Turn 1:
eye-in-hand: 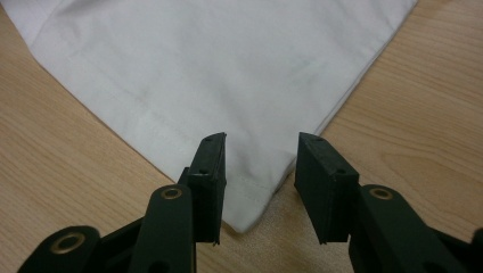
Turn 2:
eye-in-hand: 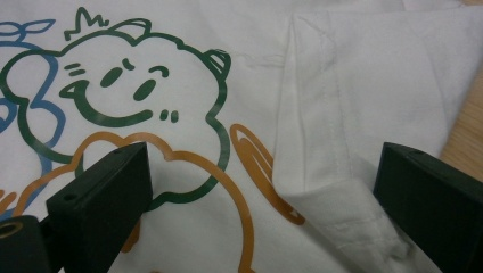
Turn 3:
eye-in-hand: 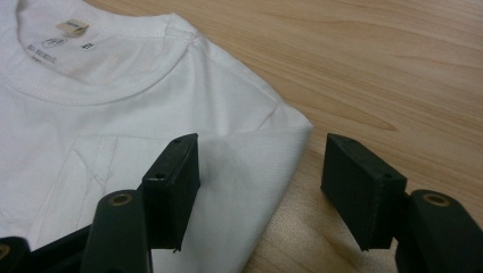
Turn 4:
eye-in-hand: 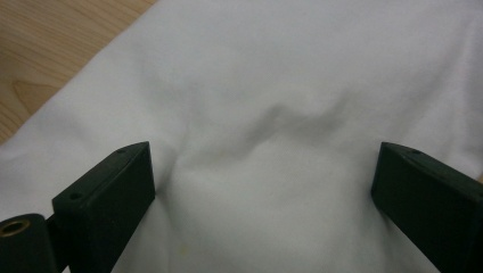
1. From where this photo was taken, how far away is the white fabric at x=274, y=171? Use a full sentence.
The scene depth at the white fabric at x=274, y=171 is 8.8 cm.
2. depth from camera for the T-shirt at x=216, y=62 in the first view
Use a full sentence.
The T-shirt at x=216, y=62 in the first view sits 14.5 cm from the camera.
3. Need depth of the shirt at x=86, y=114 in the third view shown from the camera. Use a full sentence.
The shirt at x=86, y=114 in the third view shown sits 12.4 cm from the camera.
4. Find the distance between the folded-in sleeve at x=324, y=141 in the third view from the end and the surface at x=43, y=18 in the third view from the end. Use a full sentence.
Taking depth into account, the folded-in sleeve at x=324, y=141 in the third view from the end and the surface at x=43, y=18 in the third view from the end are 20.0 cm apart.
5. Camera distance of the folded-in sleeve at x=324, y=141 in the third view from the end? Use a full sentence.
The folded-in sleeve at x=324, y=141 in the third view from the end sits 9.9 cm from the camera.
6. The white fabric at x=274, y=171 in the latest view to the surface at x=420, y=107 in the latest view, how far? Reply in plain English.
Straight-line distance, the white fabric at x=274, y=171 in the latest view to the surface at x=420, y=107 in the latest view: 6.7 cm.
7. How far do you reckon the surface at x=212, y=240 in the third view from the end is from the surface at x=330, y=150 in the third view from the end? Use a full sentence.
The surface at x=212, y=240 in the third view from the end and the surface at x=330, y=150 in the third view from the end are 5.7 cm apart.
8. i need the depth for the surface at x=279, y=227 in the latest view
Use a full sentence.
The camera sees the surface at x=279, y=227 in the latest view at a depth of 7.9 cm.
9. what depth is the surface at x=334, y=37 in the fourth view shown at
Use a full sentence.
Relative to the camera, the surface at x=334, y=37 in the fourth view shown sits at a depth of 12.2 cm.
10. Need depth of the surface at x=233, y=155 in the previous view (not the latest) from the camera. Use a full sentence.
The estimated depth of the surface at x=233, y=155 in the previous view (not the latest) from the camera is 9.4 cm.
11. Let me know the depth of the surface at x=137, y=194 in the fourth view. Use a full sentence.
The surface at x=137, y=194 in the fourth view is at a depth of 7.5 cm.
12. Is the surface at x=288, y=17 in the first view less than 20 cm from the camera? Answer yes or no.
yes
